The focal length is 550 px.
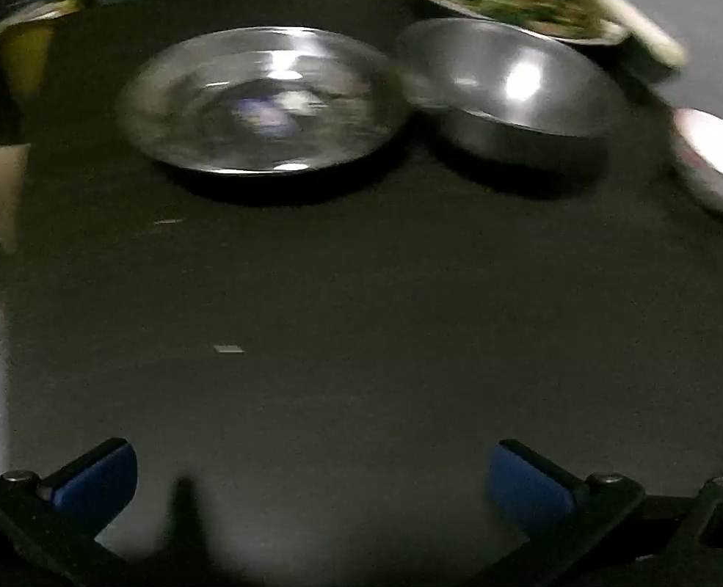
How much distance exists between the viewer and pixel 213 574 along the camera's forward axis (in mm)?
161

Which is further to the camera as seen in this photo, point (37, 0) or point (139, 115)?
point (37, 0)

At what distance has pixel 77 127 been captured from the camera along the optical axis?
0.295 m

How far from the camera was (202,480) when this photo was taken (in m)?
0.181

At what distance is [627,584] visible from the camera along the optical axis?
5.9 cm

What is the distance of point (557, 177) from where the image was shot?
0.306m

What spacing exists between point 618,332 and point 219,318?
0.183 m

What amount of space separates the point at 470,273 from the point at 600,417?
0.292ft

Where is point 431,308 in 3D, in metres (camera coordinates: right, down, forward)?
(0.030, 0.006, 0.237)

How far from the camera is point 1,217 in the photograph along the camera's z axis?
1.224 m

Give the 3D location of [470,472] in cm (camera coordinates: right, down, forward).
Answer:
(4.1, 6.6, 19.3)

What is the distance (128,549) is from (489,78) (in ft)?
1.037

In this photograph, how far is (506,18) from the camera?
0.374m

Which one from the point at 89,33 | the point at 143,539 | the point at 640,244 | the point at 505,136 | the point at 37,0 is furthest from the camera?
the point at 37,0

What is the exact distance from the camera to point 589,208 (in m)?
0.293

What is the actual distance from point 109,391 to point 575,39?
1.291 feet

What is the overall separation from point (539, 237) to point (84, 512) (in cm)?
24.1

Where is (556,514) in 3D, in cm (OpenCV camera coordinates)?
(4.2, 4.6, 10.5)

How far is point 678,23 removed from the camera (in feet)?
1.186

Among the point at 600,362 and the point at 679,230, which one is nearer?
the point at 600,362

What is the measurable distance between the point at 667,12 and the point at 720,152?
148 mm

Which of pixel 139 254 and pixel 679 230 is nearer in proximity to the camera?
pixel 139 254

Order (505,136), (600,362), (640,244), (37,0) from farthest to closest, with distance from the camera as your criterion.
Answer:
(37,0) → (640,244) → (505,136) → (600,362)
